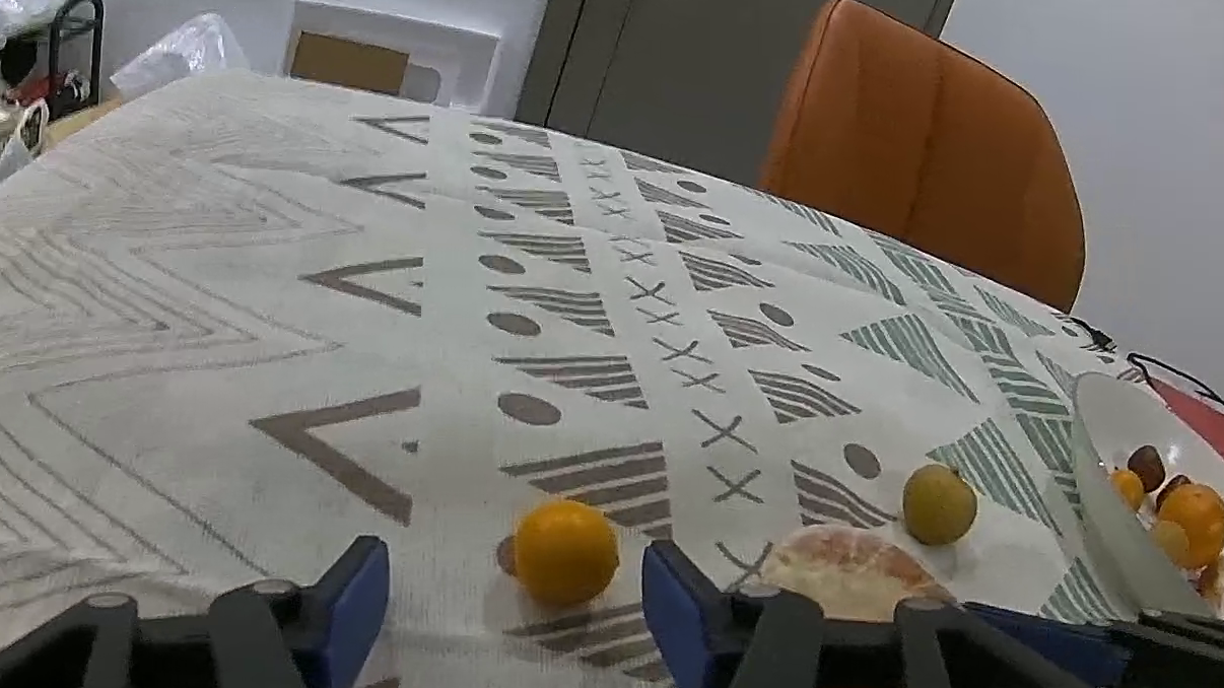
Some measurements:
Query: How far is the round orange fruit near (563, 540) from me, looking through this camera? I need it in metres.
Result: It's about 0.161 metres away.
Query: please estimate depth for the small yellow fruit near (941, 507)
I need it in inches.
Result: The depth is 8.4 inches.
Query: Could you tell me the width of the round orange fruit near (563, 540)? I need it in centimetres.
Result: I'd put it at 2.3 centimetres.
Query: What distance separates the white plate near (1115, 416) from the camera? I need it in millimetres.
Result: The white plate near (1115, 416) sits about 299 millimetres away.
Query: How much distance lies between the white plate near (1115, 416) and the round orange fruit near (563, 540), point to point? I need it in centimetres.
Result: The distance is about 32.7 centimetres.
